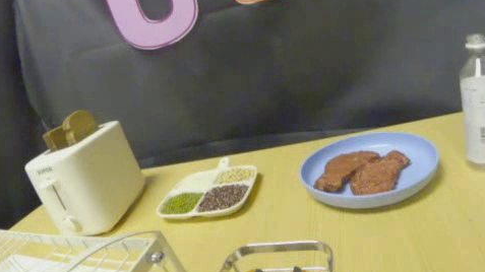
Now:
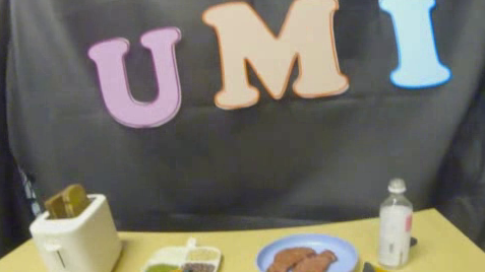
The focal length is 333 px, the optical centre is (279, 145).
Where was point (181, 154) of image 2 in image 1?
[208, 69]
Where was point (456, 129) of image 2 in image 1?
out of view
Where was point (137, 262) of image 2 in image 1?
[158, 196]
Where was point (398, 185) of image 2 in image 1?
[477, 40]
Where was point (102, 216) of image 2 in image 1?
[113, 145]
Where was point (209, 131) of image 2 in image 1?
[236, 36]
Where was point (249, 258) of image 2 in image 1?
[293, 171]
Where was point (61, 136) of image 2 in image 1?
[79, 78]
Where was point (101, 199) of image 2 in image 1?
[112, 125]
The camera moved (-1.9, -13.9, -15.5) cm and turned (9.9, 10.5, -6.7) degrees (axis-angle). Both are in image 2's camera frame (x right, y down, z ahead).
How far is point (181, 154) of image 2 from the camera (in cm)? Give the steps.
Match in image 1: (208, 69)
Lens distortion: too large to triangulate
Estimated depth ≈ 93.0 cm
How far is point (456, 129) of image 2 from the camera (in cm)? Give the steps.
Match in image 1: out of view, so can't triangulate
Estimated depth ≈ 82.6 cm
